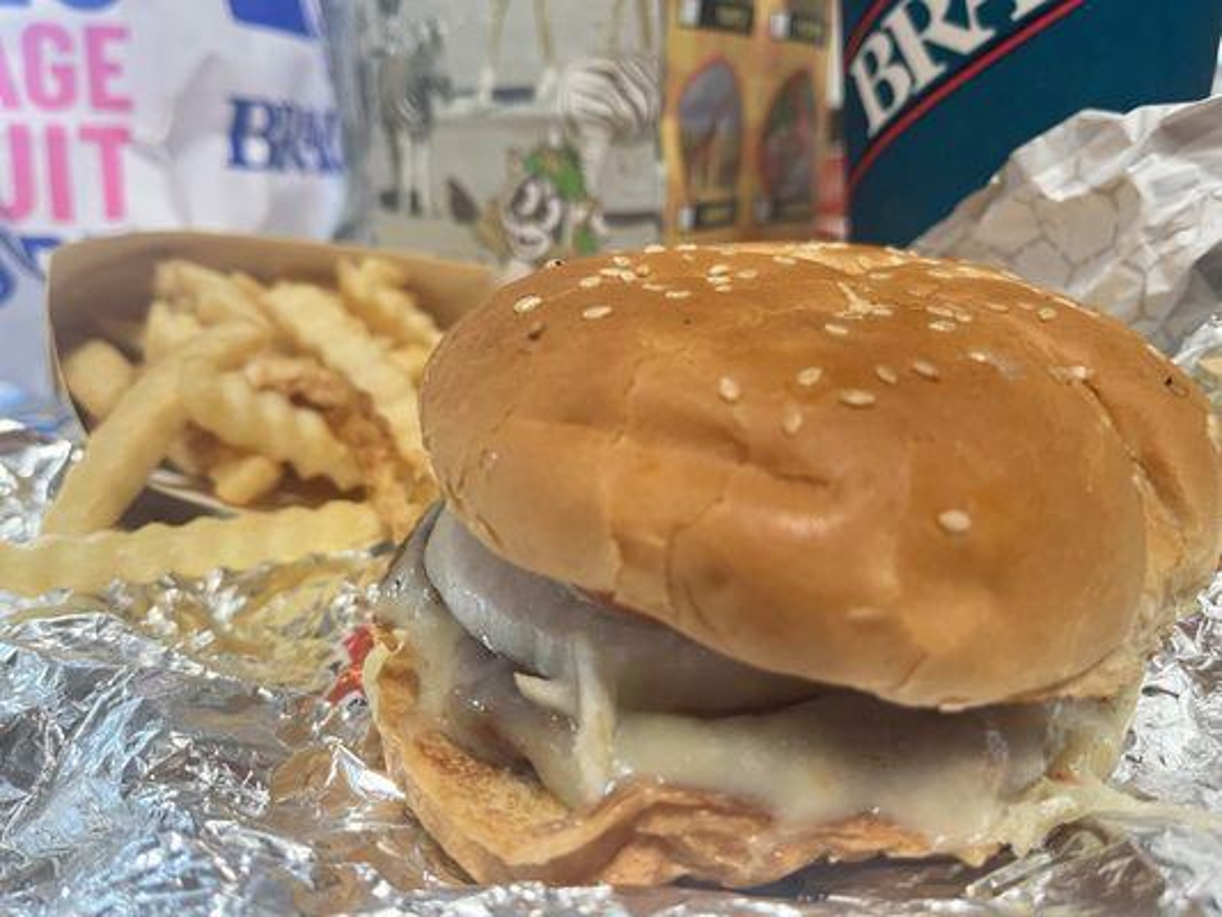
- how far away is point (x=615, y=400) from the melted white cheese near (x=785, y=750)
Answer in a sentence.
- The distance is about 5.3 centimetres.
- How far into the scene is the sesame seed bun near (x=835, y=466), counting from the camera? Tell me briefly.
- About 25.4 centimetres.
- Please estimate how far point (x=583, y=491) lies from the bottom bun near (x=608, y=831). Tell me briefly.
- Estimated: 4.6 centimetres.
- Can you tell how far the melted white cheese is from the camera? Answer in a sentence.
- That's 26.5 centimetres.
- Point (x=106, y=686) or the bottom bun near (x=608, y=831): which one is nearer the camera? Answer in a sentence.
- The closer one is the bottom bun near (x=608, y=831).
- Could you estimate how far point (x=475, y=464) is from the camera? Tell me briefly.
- Close to 27.0 centimetres.
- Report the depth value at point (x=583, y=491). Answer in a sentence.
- Its depth is about 25.7 centimetres.
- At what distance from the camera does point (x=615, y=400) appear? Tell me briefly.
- 26.4 centimetres from the camera.
